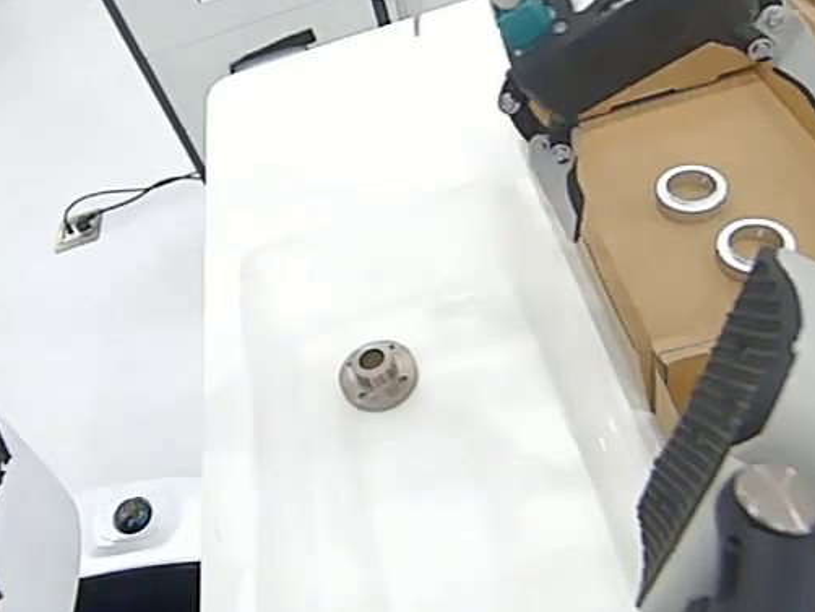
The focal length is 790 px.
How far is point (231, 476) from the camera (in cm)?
52.9
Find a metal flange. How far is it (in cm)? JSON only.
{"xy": [379, 374], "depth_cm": 53.5}
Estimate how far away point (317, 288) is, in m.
0.634
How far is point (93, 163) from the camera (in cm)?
210.2
